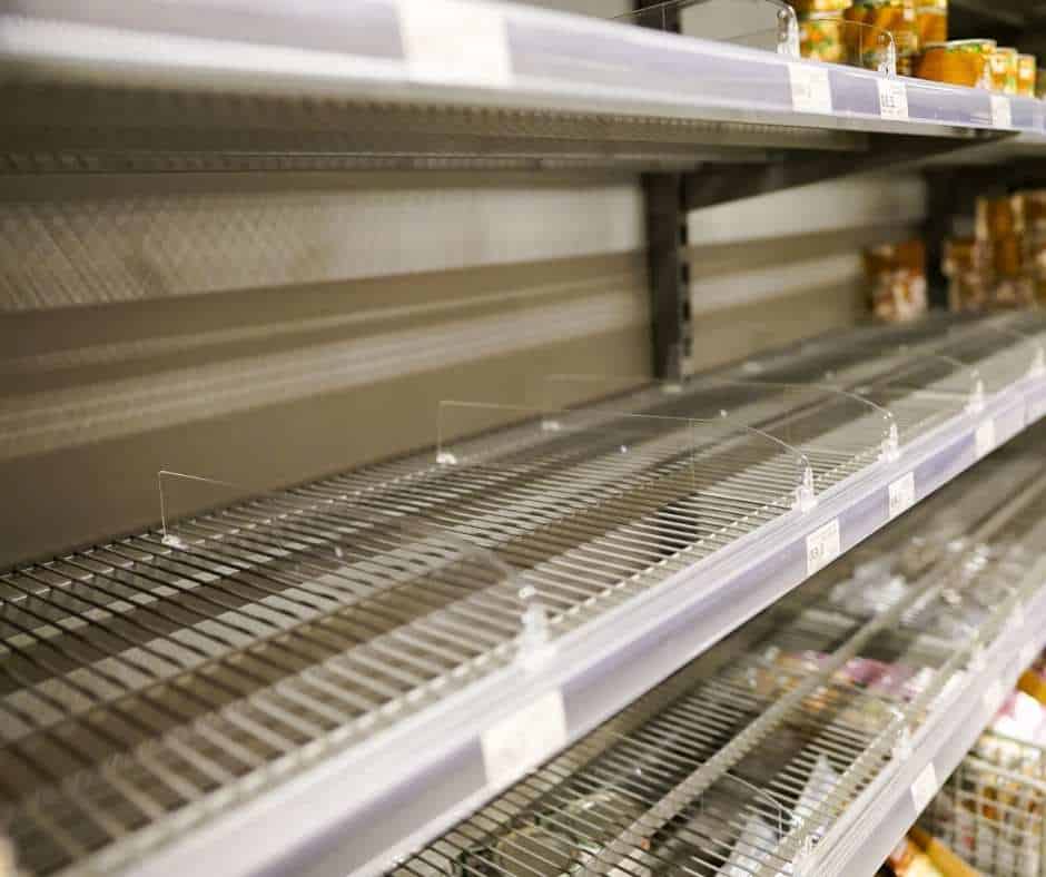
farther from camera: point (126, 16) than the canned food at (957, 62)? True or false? False
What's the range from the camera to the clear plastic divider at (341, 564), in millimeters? Approximately 1145 millimeters
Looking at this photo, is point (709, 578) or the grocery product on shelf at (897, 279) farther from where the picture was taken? The grocery product on shelf at (897, 279)
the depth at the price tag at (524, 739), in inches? Approximately 39.4 inches
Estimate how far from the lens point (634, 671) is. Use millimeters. Approximately 1067 millimeters
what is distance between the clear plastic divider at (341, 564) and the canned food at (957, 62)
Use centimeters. Approximately 86.3 centimeters
